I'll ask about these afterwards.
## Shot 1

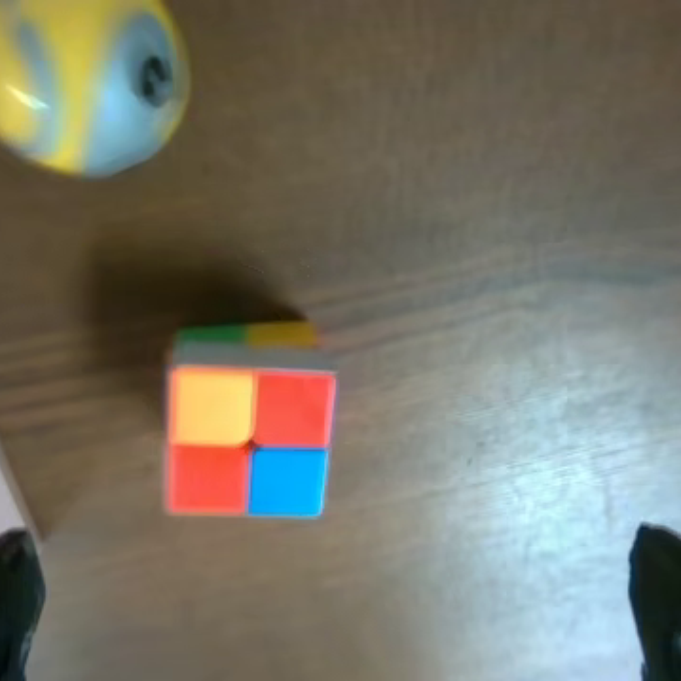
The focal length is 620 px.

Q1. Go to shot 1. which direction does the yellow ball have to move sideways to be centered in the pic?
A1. right

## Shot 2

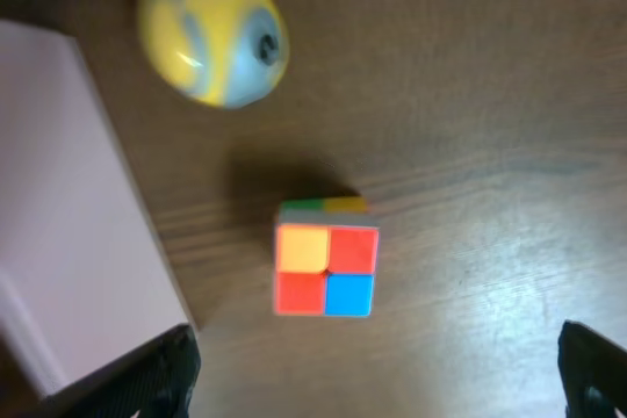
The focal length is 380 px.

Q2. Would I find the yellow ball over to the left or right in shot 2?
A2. left

